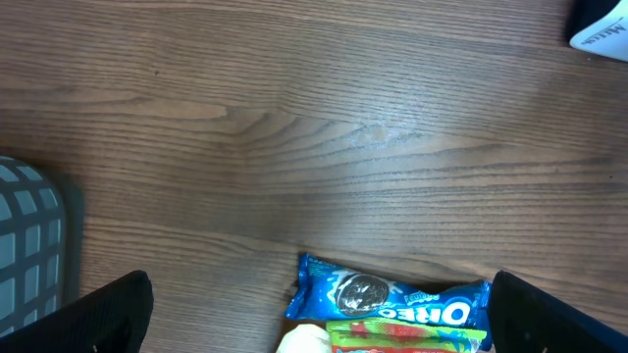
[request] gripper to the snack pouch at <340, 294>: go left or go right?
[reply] Right, as far as I can tell.
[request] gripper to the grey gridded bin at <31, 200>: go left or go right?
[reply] Left, as far as I can tell.
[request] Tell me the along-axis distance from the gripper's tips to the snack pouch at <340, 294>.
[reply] Around 136 millimeters to go.
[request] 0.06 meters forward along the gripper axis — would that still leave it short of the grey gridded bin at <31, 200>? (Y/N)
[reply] Y
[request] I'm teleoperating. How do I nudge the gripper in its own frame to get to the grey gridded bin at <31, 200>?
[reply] Move 212 millimeters left, 47 millimeters down and 133 millimeters forward.
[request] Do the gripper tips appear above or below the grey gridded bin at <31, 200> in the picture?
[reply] The gripper tips appear below the grey gridded bin at <31, 200> in the picture.
